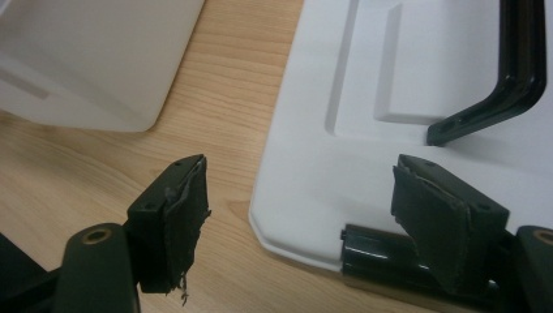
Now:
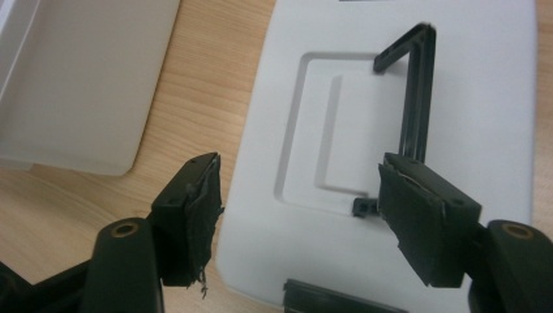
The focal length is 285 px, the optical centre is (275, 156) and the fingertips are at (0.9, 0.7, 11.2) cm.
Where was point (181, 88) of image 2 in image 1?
[214, 46]
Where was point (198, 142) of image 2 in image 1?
[231, 96]
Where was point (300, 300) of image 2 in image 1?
[366, 247]
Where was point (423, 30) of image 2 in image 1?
out of view
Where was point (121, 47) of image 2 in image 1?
out of view
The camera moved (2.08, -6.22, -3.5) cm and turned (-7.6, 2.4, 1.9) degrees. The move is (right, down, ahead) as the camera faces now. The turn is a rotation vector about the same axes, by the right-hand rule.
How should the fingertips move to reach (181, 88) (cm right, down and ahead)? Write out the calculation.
Same point in image 1: (214, 46)
Lens distortion: small
Without the rotation = (214, 46) rotated by (7.6, -2.4, -1.9) degrees = (193, 1)
Parallax in y = 1 - 88 = -87 px
Pixels from centre = 1 - 156 = -155 px
Depth = (focal length * move down - pixels from centre * move ahead) / parallax = (285 * (-6.22) - (-155) * (-3.5)) / (-87) = (-1772.7 - 542.5) / (-87) = -2315.2 / (-87) = 26.6 cm
Right of the camera = (x - centre x) * depth / focal length = (181 - 275) * 26.6 / 285 = -8.8 cm
Down from the camera = (y - centre y) * depth / focal length = (88 - 156) * 26.6 / 285 = -6.3 cm
From the fingertips = (right, down, depth) - fingertips = (-8.8, -6.3, 26.6) - (0.9, 0.7, 11.2) = (-9.7, -7.0, 15.4) cm
Between the fingers? no
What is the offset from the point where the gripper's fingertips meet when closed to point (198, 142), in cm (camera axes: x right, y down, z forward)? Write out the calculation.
Same point in image 1: (231, 96)
Lens distortion: small
Without the rotation = (231, 96) rotated by (7.6, -2.4, -1.9) degrees = (214, 56)
Parallax in y = 56 - 142 = -86 px
Pixels from centre = 56 - 156 = -100 px
Depth = (focal length * move down - pixels from centre * move ahead) / parallax = (285 * (-6.22) - (-100) * (-3.5)) / (-86) = (-1772.7 - 350) / (-86) = -2122.7 / (-86) = 24.7 cm
Right of the camera = (x - centre x) * depth / focal length = (198 - 275) * 24.7 / 285 = -6.7 cm
Down from the camera = (y - centre y) * depth / focal length = (142 - 156) * 24.7 / 285 = -1.2 cm
From the fingertips = (right, down, depth) - fingertips = (-6.7, -1.2, 24.7) - (0.9, 0.7, 11.2) = (-7.6, -1.9, 13.5) cm
Between the fingers? no
